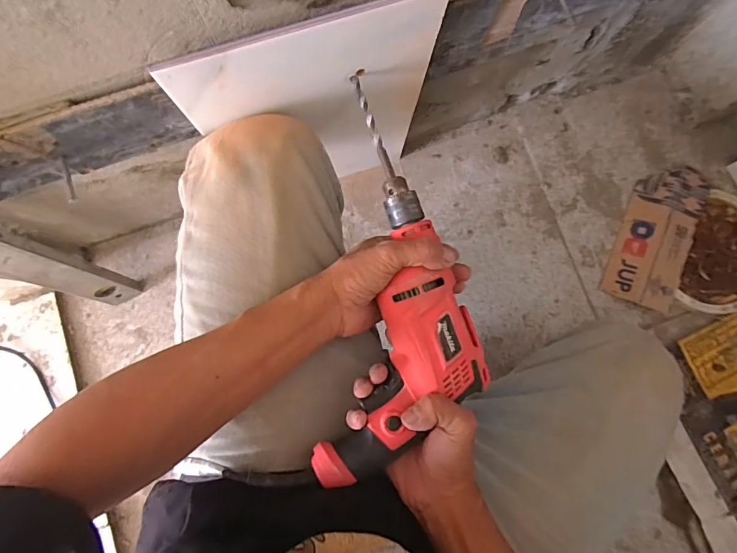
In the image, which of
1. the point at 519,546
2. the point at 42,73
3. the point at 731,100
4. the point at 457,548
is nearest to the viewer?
the point at 42,73

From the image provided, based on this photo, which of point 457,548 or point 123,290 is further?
point 123,290

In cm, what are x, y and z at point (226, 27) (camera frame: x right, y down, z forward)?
(-11.5, -20.3, 33.9)

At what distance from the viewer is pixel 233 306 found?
383mm

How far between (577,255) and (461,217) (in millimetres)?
198

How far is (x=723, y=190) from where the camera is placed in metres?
0.73

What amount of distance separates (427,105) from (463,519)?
484mm

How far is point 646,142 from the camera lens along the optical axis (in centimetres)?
73.7

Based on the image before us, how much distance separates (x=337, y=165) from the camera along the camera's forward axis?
0.71 meters

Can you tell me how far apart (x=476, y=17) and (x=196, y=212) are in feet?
1.06

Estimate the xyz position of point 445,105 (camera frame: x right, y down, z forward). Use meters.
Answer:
(0.112, -0.248, 0.619)

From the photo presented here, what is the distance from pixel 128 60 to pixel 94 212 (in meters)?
0.30

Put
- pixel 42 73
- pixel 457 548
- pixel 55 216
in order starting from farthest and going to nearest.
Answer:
pixel 55 216, pixel 457 548, pixel 42 73

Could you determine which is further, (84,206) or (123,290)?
(123,290)

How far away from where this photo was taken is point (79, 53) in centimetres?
30.9

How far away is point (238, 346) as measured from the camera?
336mm

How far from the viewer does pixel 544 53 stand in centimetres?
57.0

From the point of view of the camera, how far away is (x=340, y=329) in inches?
15.14

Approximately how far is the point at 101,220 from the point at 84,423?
15.98 inches

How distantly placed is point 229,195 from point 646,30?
2.058 feet

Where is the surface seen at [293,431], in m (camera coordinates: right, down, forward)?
(-0.068, 0.138, 0.398)

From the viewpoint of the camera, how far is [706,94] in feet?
2.25
